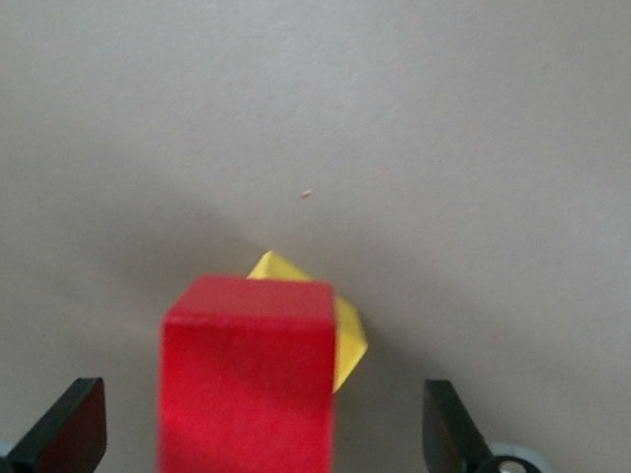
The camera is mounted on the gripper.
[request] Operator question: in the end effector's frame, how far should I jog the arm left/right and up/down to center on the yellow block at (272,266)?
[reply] left by 0.001m; up by 0.023m
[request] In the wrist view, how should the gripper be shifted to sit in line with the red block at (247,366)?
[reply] left by 0.004m; up by 0.016m
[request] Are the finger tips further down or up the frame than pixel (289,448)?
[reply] up
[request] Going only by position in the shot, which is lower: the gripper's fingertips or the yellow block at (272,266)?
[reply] the gripper's fingertips
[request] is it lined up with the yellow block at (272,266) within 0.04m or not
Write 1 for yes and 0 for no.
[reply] 1
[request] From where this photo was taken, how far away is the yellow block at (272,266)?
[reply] 0.231m
